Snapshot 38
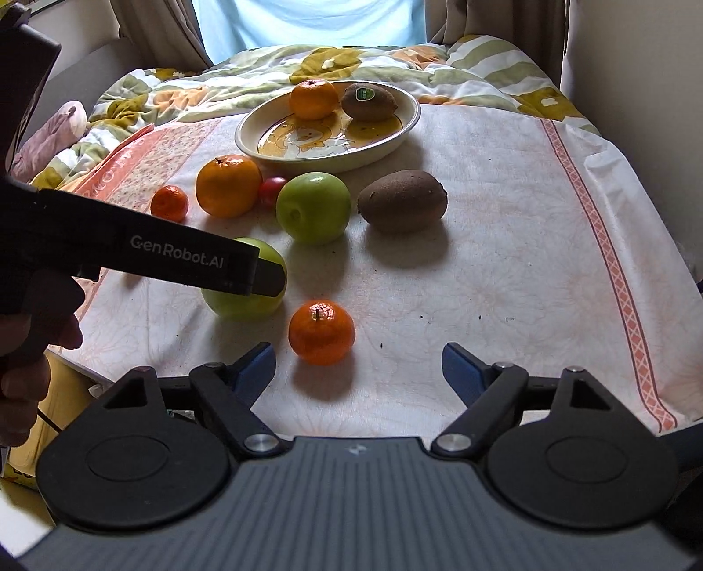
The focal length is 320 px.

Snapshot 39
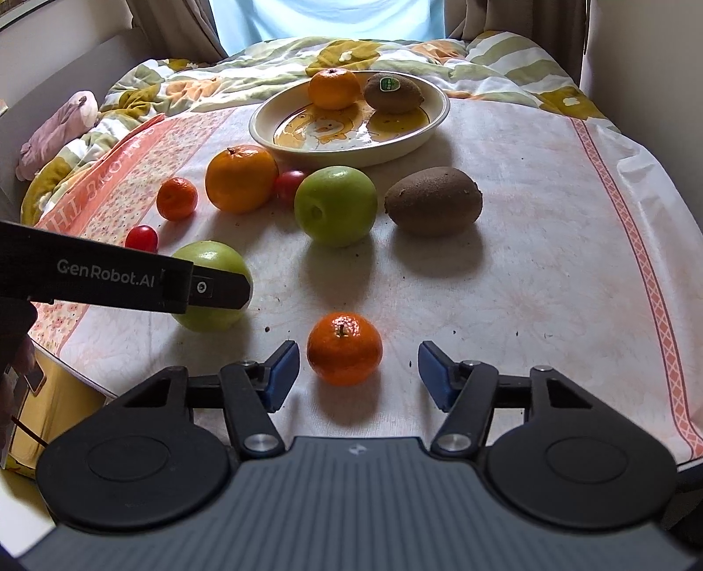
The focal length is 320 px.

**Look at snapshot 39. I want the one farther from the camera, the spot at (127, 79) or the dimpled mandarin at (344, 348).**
The spot at (127, 79)

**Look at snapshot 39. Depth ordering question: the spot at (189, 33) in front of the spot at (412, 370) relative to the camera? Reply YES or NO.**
NO

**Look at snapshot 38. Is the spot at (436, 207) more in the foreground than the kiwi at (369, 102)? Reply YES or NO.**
YES

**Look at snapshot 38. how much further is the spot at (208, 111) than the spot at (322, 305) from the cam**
About 26.6 in

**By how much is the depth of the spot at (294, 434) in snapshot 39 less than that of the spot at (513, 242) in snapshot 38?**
3.1 in

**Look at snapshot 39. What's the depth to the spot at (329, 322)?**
About 5.3 in

